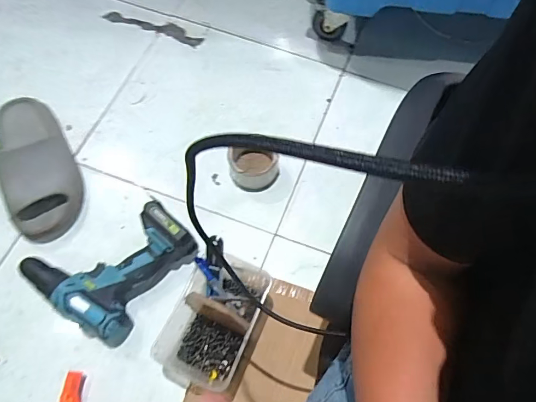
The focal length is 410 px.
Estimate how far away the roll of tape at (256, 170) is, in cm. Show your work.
Opposite edges: (228, 170), (279, 170)
Real size ≈ 9.2 cm
Size in the image = 279 - 228 = 51 px
Depth = focal length · real size / size in the image = 410 · 9.2 / 51 = 74.0 cm
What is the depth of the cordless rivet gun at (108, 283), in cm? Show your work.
Opposite edges: (163, 206), (60, 315)
Real size ≈ 23.6 cm
Size in the image = √((163 - 60)² + (315 - 206)²) = 150 px
Depth = focal length · real size / size in the image = 410 · 23.6 / 150 = 64.5 cm
